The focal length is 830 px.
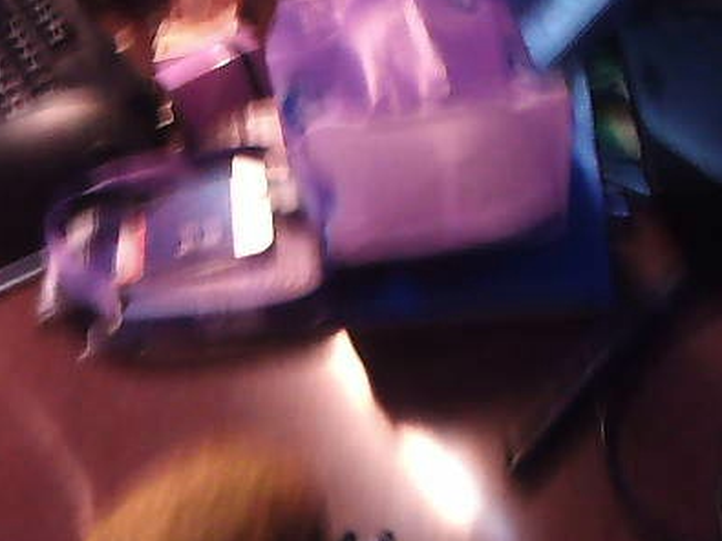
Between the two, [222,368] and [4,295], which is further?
[4,295]

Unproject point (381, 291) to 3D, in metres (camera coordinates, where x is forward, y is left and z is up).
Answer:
(0.347, -0.008, -0.009)

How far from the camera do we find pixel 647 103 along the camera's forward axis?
362 millimetres

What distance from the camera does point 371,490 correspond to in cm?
28.5

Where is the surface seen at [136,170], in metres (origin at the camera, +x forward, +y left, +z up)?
(0.420, 0.110, 0.049)

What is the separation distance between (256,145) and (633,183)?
0.619ft

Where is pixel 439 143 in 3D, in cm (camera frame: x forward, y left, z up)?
(29.1, -2.8, 4.5)

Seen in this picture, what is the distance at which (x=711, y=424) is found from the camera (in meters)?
0.273

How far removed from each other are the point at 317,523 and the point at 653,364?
5.23 inches

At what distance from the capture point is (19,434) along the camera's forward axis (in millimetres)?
340

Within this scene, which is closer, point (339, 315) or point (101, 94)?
point (339, 315)

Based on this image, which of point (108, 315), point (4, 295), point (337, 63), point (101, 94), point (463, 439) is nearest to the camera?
point (463, 439)

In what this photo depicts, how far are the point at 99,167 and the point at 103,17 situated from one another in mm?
244

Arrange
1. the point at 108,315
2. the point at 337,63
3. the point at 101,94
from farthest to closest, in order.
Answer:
the point at 101,94 → the point at 108,315 → the point at 337,63

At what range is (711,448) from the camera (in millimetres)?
266

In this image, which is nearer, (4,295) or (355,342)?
(355,342)

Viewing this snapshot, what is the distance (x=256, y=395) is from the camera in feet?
1.073

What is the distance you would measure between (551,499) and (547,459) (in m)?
0.015

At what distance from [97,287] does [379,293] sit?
12.8 cm

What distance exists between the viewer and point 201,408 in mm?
329

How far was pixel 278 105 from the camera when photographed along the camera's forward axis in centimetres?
37.1

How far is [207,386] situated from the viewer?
13.26 inches

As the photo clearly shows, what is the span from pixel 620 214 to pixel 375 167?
0.121 meters
